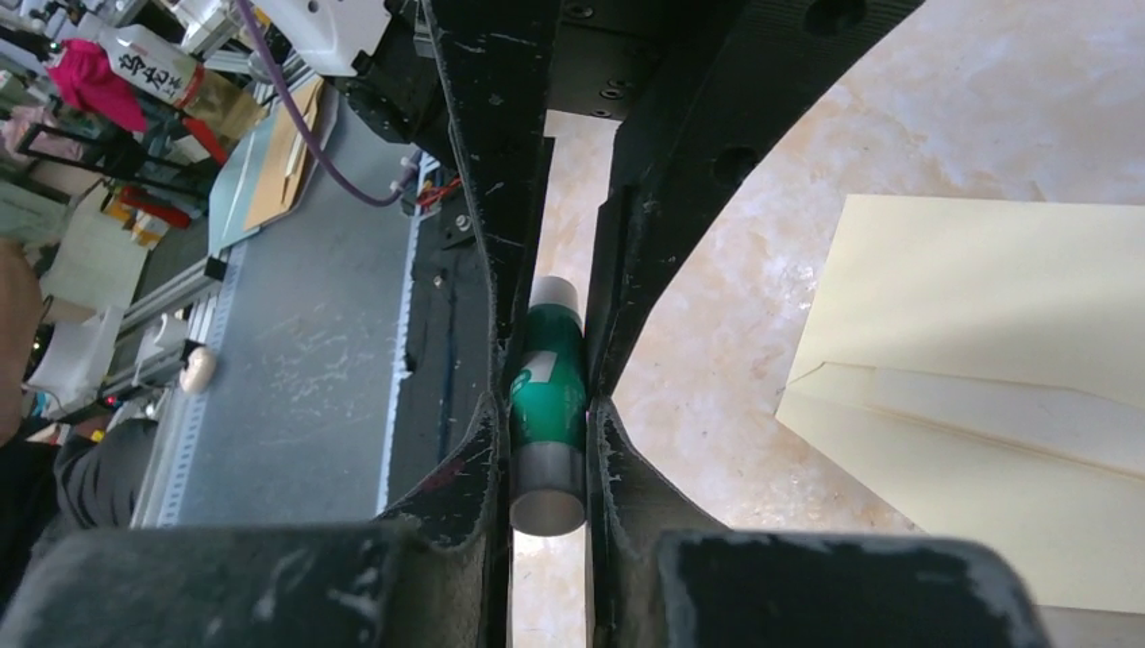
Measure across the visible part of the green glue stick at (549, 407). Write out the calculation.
True span ≈ 1.7 cm
Endpoints: (511, 407), (585, 407)
Apparent span = 585 − 511 = 74 px
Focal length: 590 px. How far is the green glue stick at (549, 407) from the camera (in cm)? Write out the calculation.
Distance = focal length × true span ÷ apparent span = 590 × 1.7 ÷ 74 = 13.6 cm
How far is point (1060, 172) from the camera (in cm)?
25.9
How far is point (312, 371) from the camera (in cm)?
56.2
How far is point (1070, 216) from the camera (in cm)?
25.1
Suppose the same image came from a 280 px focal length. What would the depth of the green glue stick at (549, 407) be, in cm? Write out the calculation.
Distance = focal length × true span ÷ apparent span = 280 × 1.7 ÷ 74 = 6.4 cm
